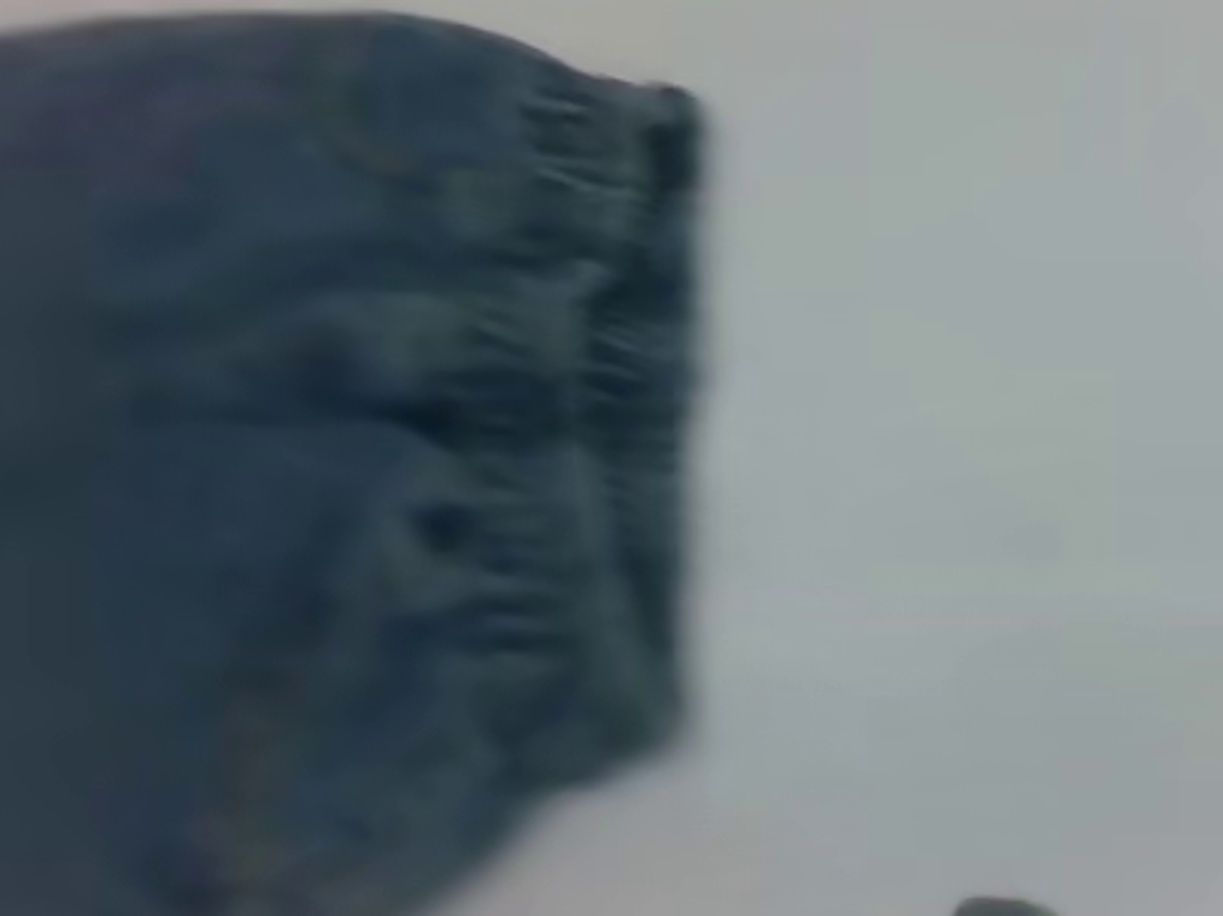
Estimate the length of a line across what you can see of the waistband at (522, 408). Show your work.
Real size ≈ 7.7 cm
Opposite edges: (429, 403), (684, 417)
Apparent size = √((684 − 429)² + (417 − 403)²) = 255 px
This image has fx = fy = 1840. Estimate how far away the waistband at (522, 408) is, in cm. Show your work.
Distance = focal length × real size ÷ apparent size = 1840 × 7.7 ÷ 255 = 55.6 cm
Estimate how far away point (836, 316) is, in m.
0.557
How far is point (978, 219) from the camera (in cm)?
56.8
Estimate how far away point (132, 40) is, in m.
0.647
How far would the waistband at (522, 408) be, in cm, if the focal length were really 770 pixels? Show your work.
Distance = focal length × real size ÷ apparent size = 770 × 7.7 ÷ 255 = 23.3 cm
